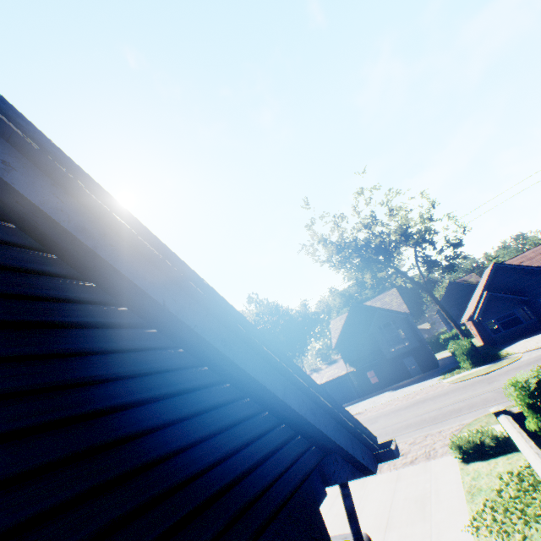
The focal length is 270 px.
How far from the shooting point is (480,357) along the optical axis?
23.3 m

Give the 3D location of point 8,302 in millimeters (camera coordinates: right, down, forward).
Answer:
(-1266, 153, 1305)

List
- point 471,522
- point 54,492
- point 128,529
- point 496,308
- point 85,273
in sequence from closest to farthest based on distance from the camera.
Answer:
point 54,492 → point 128,529 → point 85,273 → point 471,522 → point 496,308

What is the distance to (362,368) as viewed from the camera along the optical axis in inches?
1412

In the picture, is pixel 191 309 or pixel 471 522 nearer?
pixel 191 309

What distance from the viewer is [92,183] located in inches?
57.8

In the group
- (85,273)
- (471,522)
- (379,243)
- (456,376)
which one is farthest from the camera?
(379,243)

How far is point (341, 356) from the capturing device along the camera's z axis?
123ft

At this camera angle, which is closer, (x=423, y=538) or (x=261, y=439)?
(x=261, y=439)

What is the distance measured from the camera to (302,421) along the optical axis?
213 cm

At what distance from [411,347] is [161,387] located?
36.5 m

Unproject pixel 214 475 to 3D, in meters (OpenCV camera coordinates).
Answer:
(-0.35, 1.28, 1.69)

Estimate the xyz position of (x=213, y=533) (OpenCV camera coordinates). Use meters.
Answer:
(-0.32, 1.46, 1.50)

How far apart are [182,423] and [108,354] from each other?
62 centimetres

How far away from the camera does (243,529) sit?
1654 millimetres

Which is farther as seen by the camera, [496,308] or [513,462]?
[496,308]

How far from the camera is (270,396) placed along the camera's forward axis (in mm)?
1967

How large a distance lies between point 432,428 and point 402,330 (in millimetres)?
21525

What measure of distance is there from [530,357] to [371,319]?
18.6 metres

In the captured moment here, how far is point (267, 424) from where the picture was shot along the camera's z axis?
7.66ft

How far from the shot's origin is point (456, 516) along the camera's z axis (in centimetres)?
678

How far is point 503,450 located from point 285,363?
1129cm

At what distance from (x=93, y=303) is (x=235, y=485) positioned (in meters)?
1.48
